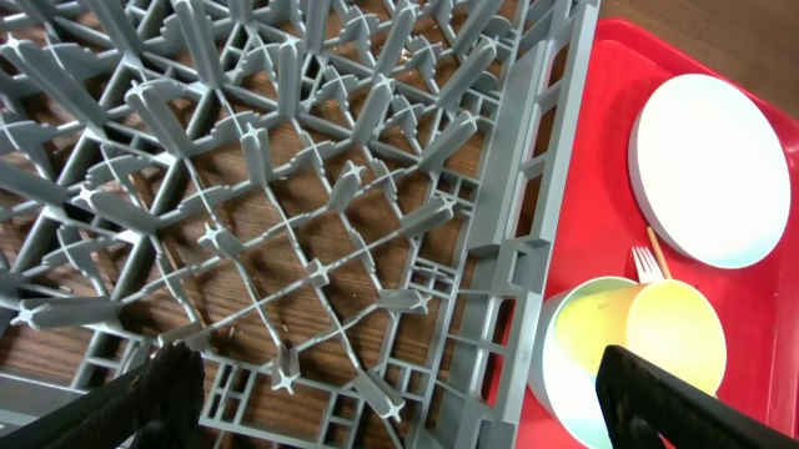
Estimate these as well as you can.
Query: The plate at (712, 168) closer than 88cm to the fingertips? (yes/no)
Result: yes
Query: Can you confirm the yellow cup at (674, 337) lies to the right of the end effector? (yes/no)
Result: yes
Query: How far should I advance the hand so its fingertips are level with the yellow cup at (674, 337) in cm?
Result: 12.1cm
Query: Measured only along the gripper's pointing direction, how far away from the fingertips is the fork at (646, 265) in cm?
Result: 22.7cm
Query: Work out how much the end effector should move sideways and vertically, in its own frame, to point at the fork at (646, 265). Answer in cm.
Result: 21.3cm right, 11.2cm down
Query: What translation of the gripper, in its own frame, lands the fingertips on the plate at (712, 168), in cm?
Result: 30.1cm right, 4.9cm down, 30.2cm forward
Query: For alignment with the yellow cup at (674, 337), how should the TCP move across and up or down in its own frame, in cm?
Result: 17.0cm right, 9.8cm down
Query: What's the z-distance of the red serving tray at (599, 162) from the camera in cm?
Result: 35.9cm
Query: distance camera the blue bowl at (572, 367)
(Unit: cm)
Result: 28.3cm
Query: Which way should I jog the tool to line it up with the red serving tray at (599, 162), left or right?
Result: right
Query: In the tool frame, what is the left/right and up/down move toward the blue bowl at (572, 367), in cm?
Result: 12.1cm right, 14.2cm down
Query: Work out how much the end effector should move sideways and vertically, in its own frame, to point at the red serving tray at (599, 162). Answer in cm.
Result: 17.8cm right, 3.6cm down
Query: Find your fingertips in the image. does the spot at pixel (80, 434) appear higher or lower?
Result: lower
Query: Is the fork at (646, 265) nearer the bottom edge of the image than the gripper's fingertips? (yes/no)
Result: no
